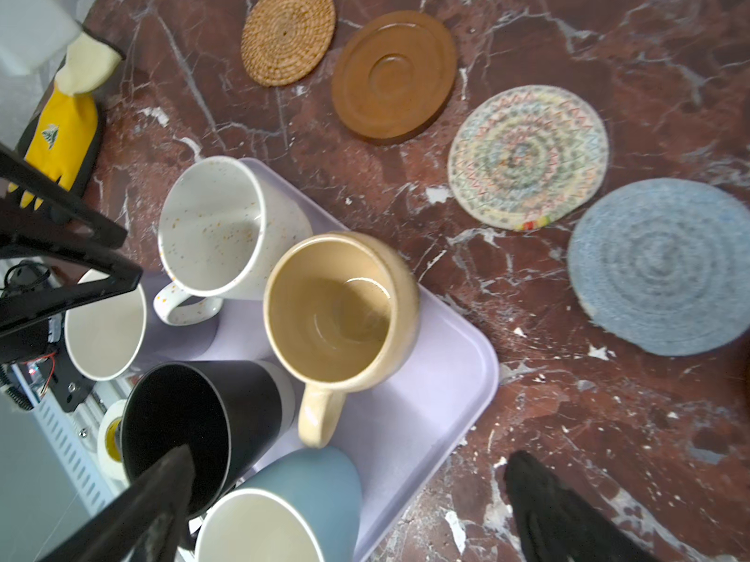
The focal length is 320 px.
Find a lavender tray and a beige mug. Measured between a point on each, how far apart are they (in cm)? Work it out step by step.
Lavender tray: at (407, 420), depth ≈ 25.1 cm
Beige mug: at (341, 291), depth ≈ 25.6 cm
Difference across the image ≈ 10.9 cm
Depth difference = 25.6 - 25.1 = 0.5 cm
Distance = √(difference across the image² + depth difference²) = √(10.9² + 0.5²) = 10.9 cm
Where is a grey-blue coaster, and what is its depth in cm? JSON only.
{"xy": [670, 248], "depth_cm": 20.7}
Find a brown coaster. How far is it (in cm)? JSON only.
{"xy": [288, 30], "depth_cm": 32.2}
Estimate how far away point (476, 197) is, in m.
0.247
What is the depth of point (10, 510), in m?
0.386
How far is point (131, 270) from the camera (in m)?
0.175
